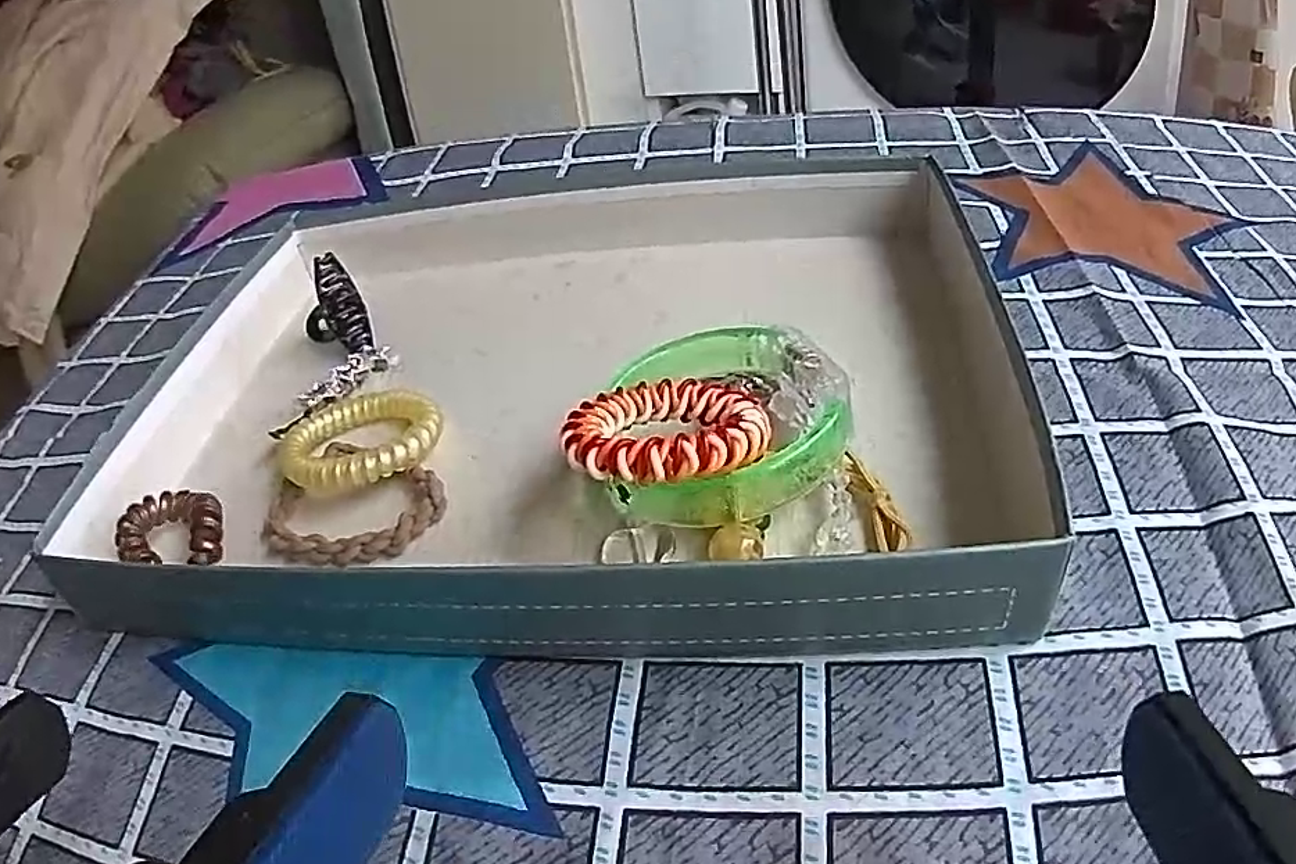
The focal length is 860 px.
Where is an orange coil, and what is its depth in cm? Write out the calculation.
Position in the image: (726, 416)
Endpoints: (560, 440), (770, 421)
Apparent size = √((770 - 560)² + (440 - 421)²) = 211 px
Real size ≈ 5.4 cm
Depth = focal length × real size / apparent size = 860 × 5.4 / 211 = 22.0 cm
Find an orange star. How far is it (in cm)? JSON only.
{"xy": [1088, 210], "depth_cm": 36.5}
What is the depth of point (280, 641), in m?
0.20
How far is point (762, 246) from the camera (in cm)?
34.6
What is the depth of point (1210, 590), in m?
0.20
